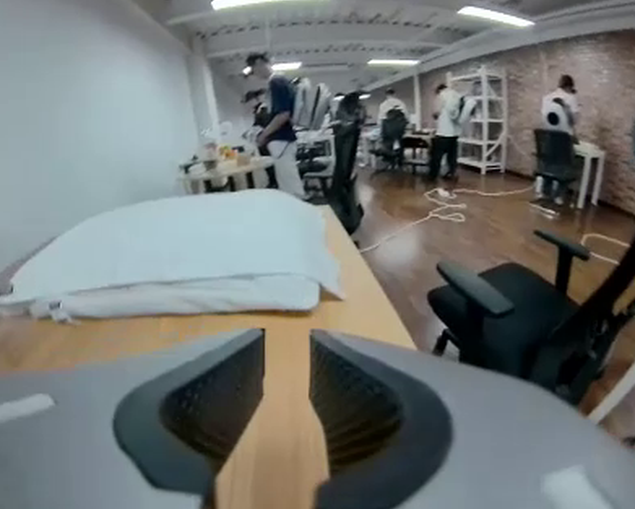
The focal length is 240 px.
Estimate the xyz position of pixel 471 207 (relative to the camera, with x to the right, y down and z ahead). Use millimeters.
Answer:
(1840, -498, 2661)

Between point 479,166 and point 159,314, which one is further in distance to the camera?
point 479,166

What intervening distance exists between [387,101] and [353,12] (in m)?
1.676

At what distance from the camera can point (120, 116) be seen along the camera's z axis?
1.479 meters

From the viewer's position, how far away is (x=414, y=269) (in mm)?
1750

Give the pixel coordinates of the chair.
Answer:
(544, 300)

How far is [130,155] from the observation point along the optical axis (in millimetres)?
1676

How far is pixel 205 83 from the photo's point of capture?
10.549ft

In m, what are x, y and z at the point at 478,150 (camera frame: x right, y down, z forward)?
(3.201, -1.889, 4.113)

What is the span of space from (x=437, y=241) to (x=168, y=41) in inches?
162.07

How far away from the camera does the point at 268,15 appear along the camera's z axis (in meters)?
2.665

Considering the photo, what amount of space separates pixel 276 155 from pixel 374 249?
3.743 ft

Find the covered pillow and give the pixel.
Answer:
[176, 244]

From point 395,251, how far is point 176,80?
11.805 ft

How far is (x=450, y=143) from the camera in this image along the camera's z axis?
3346 mm

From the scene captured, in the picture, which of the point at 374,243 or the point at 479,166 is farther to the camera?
the point at 479,166

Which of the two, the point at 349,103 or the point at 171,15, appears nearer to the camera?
the point at 349,103

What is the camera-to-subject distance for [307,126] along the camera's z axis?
6.001 ft

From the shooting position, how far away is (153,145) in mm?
2069
